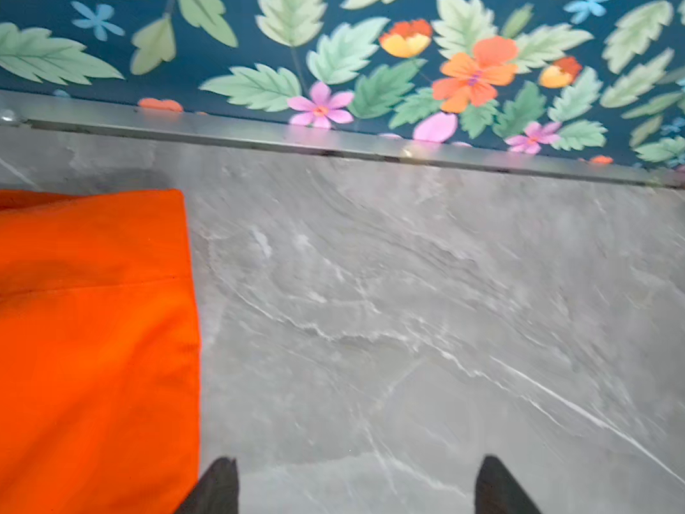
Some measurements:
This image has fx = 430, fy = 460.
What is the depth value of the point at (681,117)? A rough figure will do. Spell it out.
Forty-six centimetres.

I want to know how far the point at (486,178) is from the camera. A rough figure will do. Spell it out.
Forty-three centimetres.

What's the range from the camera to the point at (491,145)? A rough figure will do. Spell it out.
Forty-six centimetres.

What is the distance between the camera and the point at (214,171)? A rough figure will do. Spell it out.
Thirty-four centimetres.

